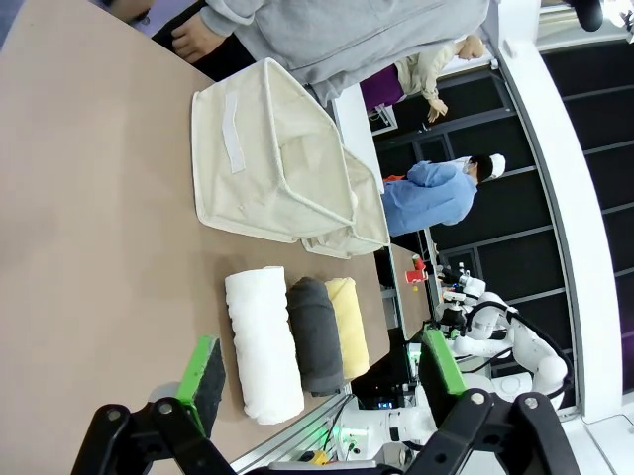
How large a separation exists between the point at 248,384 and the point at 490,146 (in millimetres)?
4578

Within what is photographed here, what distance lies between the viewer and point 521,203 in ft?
13.169

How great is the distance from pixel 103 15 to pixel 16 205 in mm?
288

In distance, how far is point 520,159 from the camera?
3955 millimetres

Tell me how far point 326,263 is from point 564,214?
3.927 meters

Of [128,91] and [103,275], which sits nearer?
[103,275]

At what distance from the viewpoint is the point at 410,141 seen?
4.517m

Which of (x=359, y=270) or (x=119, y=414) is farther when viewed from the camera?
(x=359, y=270)

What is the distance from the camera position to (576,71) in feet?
11.324

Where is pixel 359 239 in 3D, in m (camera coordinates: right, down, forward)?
(0.089, -0.007, 0.745)

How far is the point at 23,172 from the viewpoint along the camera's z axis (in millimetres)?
242

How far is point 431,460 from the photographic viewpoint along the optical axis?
0.077m

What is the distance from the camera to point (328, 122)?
67.6cm

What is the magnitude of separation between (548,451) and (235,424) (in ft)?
1.433

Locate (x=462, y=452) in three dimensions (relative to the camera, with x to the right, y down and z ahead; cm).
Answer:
(3.9, 5.6, 7.9)

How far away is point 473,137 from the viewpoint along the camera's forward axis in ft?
13.800

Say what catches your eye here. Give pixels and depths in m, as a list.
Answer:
- basket [268, 168]: 0.427 m
- white towel [263, 341]: 0.443 m

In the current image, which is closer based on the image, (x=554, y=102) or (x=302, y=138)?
(x=302, y=138)
